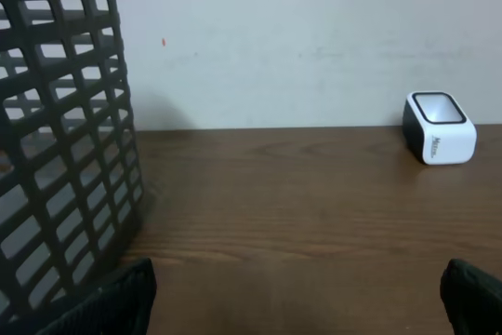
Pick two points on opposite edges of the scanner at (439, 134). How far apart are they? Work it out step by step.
Real size: about 12.5 cm
Opposite edges: (439, 91), (439, 165)
Apparent size = 165 - 91 = 74 px
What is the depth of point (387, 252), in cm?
32.9
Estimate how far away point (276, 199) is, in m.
0.414
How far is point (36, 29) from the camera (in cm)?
18.0
